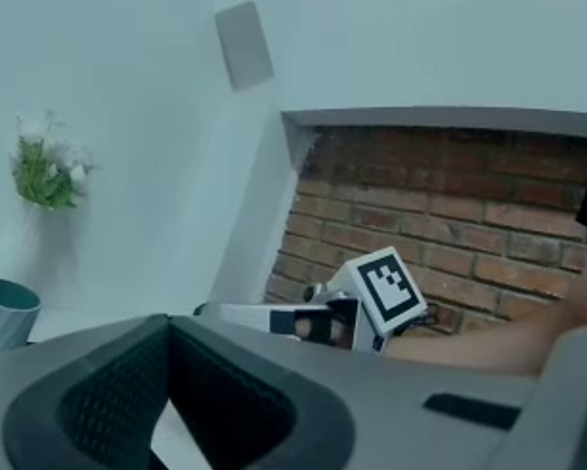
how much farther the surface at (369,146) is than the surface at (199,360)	68.5 cm.
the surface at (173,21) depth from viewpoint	52.9 cm.
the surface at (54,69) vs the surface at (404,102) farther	The surface at (404,102).
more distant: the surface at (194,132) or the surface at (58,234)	The surface at (194,132).
